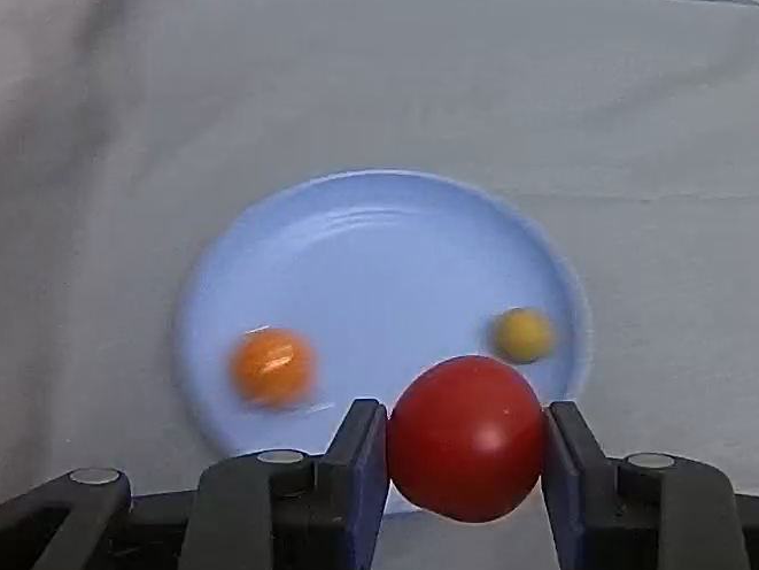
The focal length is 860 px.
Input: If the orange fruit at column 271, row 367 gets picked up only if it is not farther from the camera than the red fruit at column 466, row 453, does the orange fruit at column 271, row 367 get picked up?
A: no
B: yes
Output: A
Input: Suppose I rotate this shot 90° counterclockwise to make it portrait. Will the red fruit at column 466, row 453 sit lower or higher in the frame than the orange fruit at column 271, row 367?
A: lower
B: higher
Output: B
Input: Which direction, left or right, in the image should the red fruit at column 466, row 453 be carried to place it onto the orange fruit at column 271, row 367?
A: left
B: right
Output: A
